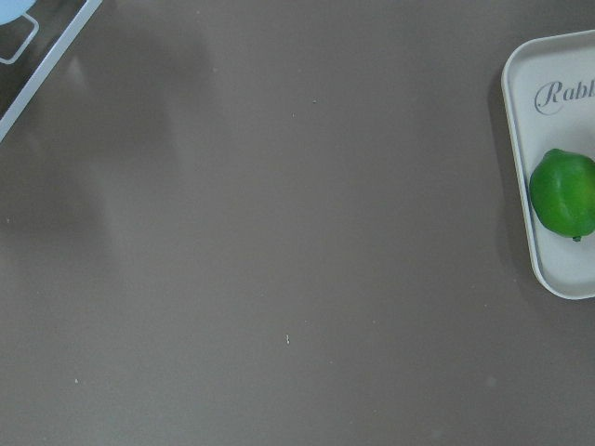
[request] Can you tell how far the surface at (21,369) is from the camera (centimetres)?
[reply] 37.6 centimetres
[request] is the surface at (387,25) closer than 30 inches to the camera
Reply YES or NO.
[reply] YES
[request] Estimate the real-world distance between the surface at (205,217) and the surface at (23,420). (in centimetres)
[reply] 24.0 centimetres
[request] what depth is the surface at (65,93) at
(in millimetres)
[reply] 374 millimetres
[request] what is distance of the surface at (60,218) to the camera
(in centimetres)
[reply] 37.5 centimetres
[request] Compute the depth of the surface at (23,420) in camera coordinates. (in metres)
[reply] 0.376 metres
